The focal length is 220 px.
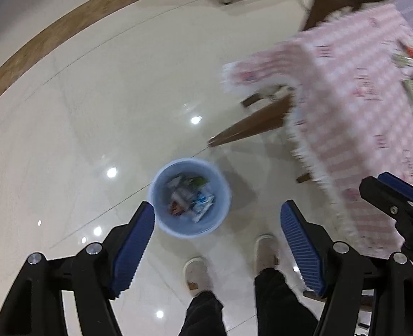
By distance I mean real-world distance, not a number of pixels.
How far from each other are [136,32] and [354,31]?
42.33 inches

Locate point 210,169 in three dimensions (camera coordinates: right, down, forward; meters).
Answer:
(0.014, 0.003, 0.675)

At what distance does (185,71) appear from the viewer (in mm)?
969

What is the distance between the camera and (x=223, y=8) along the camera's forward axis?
1032 millimetres

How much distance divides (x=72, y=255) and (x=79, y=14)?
1.363m

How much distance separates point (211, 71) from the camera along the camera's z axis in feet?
3.207

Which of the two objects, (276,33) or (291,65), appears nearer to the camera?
(291,65)

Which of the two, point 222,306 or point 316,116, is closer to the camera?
point 316,116

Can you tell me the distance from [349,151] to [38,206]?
47.29 inches

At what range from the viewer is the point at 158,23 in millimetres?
991

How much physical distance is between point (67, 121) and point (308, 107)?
103.9cm

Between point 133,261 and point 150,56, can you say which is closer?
point 133,261

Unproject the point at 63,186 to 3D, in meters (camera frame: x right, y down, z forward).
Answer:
(-0.662, 0.103, 0.873)

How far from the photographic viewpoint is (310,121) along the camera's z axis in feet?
0.942

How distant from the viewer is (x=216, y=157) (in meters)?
0.936

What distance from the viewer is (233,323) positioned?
0.864 m

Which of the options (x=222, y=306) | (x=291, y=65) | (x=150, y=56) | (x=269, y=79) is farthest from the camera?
(x=150, y=56)

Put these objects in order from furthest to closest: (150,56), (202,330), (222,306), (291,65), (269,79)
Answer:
(150,56)
(222,306)
(202,330)
(269,79)
(291,65)

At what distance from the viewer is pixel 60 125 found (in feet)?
2.947

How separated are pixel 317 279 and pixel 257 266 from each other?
880mm

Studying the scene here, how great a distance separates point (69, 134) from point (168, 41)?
667 millimetres

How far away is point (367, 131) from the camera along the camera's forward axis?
0.228 metres

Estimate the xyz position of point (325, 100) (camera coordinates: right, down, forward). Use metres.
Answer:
(0.151, -0.083, 0.242)
